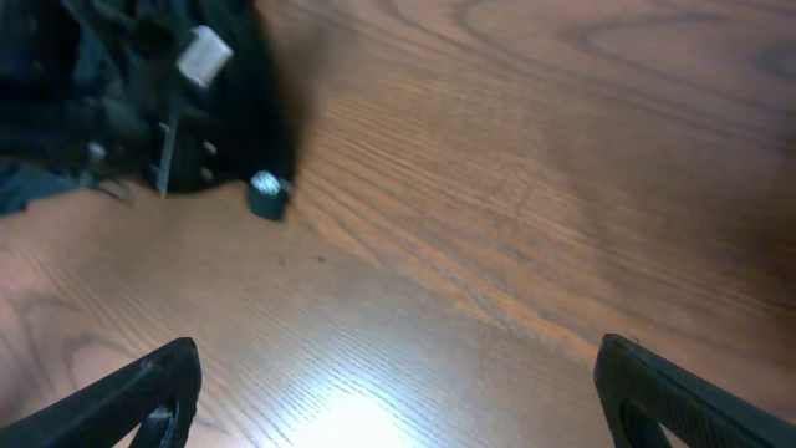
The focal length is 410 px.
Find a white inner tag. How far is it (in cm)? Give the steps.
Pixel: (205, 56)
Edges: (187, 76), (218, 36)
Size in pixels = √((218 − 187)² + (76 − 36)²) = 51 px
Physical size ≈ 3.9 cm
Distance from the camera = focal length × physical size / size in pixels = 410 × 3.9 / 51 = 31.4 cm
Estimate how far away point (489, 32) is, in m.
0.36
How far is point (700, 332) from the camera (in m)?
0.26
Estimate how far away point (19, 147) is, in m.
0.23
